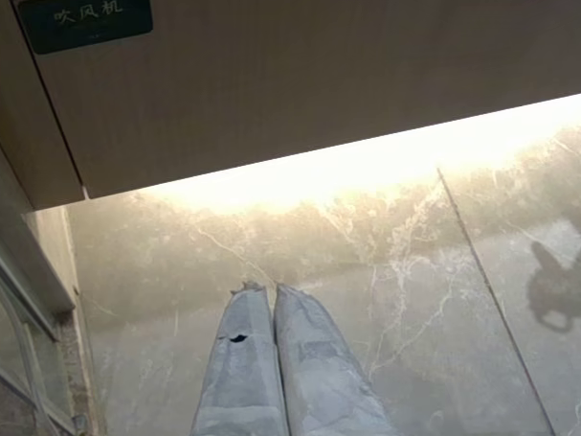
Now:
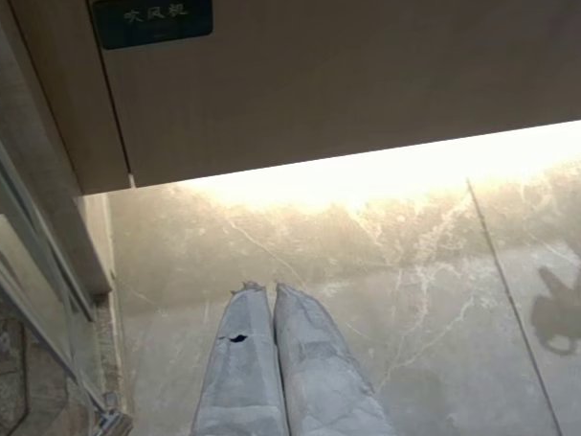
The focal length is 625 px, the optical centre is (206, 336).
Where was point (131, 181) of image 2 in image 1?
[84, 193]
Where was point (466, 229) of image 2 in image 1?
[440, 219]
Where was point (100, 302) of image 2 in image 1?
[65, 320]
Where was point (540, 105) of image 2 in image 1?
[506, 87]
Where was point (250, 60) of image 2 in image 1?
[197, 58]
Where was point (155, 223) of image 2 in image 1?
[118, 234]
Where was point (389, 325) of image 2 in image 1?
[367, 324]
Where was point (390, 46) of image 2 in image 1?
[344, 34]
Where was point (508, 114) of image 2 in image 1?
[474, 98]
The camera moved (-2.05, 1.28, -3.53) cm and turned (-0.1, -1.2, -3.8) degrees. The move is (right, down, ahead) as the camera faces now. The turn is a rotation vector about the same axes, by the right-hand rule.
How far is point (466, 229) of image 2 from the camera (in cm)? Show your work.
In image 1: (440, 219)
Lens distortion: small
With the camera's turn undone = (440, 219) rotated by (0.1, 1.2, 3.8) degrees = (462, 233)
Parallax in x = 462 - 466 = -4 px, too small to triangulate
Estimated depth ≈ 92.5 cm
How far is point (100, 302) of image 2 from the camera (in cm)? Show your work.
In image 1: (65, 320)
Lens distortion: small
With the camera's turn undone = (65, 320) rotated by (0.1, 1.2, 3.8) degrees = (80, 310)
Parallax in x = 80 - 100 = -20 px
Pixels from centre = 80 - 206 = -126 px
Depth = (focal length × move right - pixels from centre × move ahead) / parallax = (625 × (-2.05) - (-126) × (-3.53)) / (-20) = (-1281.25 - 444.78) / (-20) = -1726.03 / (-20) = 86.3 cm
